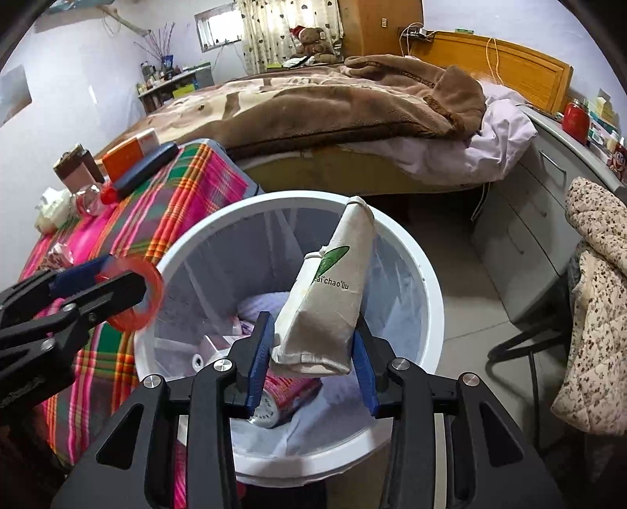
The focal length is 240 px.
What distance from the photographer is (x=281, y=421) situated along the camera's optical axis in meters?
0.17

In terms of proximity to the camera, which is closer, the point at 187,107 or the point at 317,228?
the point at 317,228

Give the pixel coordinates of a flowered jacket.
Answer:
(599, 313)

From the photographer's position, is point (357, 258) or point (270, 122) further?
point (270, 122)

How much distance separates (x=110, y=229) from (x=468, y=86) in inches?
36.70

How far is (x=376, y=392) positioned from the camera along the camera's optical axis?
0.220 feet

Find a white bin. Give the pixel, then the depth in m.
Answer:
(274,199), 0.237 m

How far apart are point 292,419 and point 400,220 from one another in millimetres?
852

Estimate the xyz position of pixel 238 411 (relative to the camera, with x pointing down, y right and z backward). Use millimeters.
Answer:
(47, -21, -62)

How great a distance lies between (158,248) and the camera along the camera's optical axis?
0.738 feet

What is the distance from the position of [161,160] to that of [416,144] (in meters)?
0.55

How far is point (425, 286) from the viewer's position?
0.15 m

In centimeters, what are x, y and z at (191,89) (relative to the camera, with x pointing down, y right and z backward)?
(-166.0, -113.1, -171.1)

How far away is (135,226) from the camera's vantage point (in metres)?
0.26

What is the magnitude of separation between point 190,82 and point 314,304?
2.69 meters

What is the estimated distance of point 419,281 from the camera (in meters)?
0.16

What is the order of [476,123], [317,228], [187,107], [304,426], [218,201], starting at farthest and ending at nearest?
[187,107] → [476,123] → [218,201] → [317,228] → [304,426]

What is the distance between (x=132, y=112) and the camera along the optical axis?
1.56 meters

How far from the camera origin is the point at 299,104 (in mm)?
531
